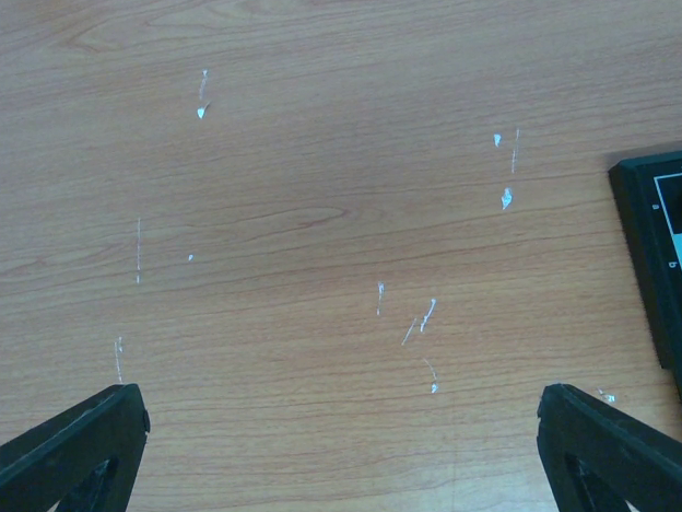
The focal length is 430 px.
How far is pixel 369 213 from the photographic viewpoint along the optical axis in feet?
0.89

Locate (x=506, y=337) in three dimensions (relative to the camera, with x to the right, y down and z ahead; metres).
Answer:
(0.094, 0.046, 0.241)

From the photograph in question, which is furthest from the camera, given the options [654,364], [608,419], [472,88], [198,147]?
[198,147]

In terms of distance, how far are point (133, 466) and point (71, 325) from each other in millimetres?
246

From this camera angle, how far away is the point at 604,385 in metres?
0.23

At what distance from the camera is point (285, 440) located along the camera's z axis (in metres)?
0.25

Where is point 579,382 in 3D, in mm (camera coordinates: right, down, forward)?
(129, 68, 230)

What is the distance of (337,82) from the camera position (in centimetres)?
29.5

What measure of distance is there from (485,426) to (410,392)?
0.144 feet

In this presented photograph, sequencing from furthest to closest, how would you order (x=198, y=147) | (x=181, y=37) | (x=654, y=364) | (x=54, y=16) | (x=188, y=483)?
1. (x=54, y=16)
2. (x=181, y=37)
3. (x=198, y=147)
4. (x=188, y=483)
5. (x=654, y=364)

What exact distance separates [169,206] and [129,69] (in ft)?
0.41

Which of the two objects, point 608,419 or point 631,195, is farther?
point 631,195

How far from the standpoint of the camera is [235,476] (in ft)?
0.82

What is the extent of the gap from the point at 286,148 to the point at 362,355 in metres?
0.15

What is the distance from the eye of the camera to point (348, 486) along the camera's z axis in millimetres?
239

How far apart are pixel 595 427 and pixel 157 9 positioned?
1.307 ft

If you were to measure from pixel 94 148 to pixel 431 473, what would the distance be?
32.2cm

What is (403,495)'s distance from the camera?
0.765 feet

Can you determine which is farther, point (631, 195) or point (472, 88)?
point (472, 88)

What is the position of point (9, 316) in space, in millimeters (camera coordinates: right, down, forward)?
(-238, 44, 302)

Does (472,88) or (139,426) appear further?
(472,88)

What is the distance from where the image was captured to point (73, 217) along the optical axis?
1.017ft

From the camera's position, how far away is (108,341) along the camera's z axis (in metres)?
0.28
